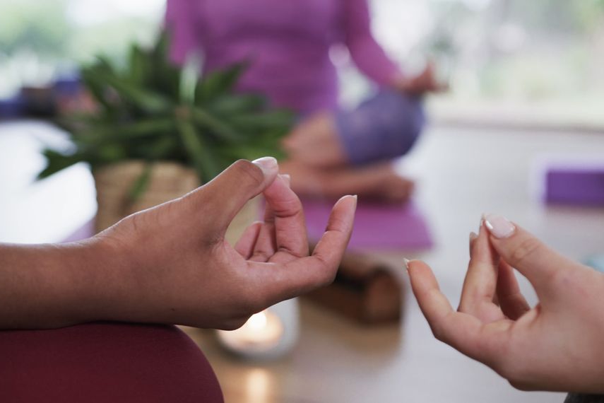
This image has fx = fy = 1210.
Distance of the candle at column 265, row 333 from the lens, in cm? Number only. 156
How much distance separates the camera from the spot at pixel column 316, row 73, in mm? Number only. 2691
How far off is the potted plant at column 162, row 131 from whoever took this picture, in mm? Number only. 1658
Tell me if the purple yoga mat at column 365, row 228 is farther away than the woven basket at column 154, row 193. yes
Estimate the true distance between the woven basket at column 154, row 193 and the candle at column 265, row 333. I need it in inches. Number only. 10
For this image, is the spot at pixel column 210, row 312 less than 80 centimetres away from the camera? no
